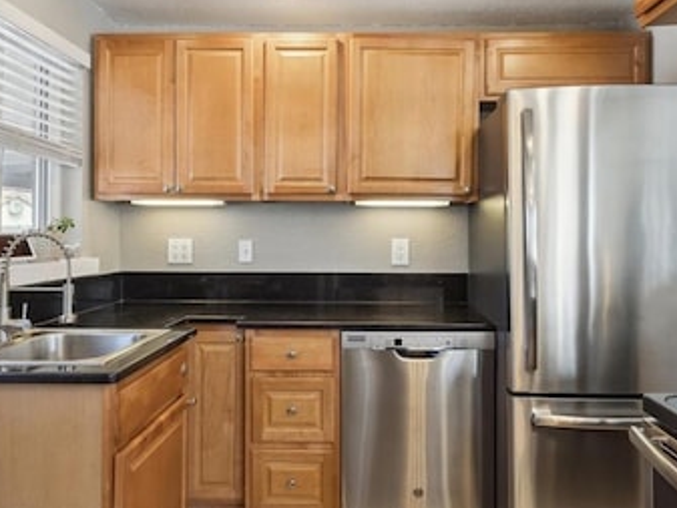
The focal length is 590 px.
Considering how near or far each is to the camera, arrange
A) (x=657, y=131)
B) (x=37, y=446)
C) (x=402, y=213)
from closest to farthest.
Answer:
(x=37, y=446), (x=657, y=131), (x=402, y=213)

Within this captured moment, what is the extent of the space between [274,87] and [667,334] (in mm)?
1923

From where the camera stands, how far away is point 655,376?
205 centimetres

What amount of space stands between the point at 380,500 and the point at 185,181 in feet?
5.42

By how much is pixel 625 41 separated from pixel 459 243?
122cm

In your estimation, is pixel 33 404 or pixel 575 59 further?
pixel 575 59

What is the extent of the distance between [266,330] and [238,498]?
751mm

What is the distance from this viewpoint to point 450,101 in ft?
8.87

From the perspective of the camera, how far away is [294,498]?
250 centimetres

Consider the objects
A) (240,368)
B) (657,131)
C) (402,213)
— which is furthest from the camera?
(402,213)

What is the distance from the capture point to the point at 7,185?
7.64ft

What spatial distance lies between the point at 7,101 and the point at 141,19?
3.32 ft

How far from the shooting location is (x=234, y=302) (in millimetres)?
3077

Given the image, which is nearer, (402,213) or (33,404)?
(33,404)

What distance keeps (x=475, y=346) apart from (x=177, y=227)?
165cm

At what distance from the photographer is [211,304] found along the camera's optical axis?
10.0 feet

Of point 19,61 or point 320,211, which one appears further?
point 320,211

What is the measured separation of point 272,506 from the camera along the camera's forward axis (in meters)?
2.50

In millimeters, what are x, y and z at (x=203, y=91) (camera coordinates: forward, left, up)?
(2763, 624, 760)

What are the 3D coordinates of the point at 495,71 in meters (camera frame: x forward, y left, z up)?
(2.69, -0.72, 0.84)

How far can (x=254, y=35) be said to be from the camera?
108 inches

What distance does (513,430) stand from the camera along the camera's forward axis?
214 cm

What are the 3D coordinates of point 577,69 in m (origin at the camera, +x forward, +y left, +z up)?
(2.67, -1.10, 0.85)
